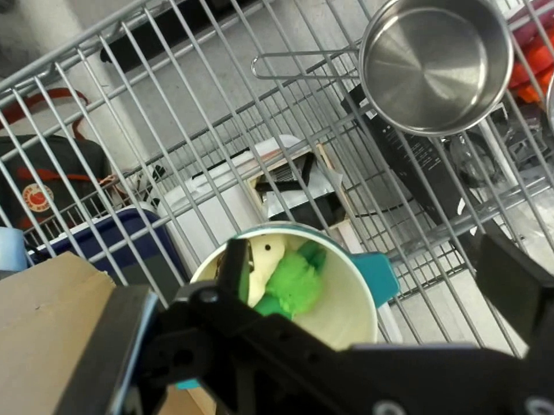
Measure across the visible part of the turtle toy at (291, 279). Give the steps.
Physical size ~ 3.6 cm
Opposite edges: (274, 269), (319, 296)
Size in the image = sqrt((319 - 274)**2 + (296 - 269)**2) = 52 px
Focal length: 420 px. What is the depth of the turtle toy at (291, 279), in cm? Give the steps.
Distance from the camera = focal length * physical size / size in the image = 420 * 3.6 / 52 = 29.1 cm
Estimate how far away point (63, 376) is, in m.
0.267
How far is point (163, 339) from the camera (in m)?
0.107
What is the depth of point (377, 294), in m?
0.263
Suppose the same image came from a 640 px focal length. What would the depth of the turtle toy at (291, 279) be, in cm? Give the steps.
Distance from the camera = focal length * physical size / size in the image = 640 * 3.6 / 52 = 44.3 cm
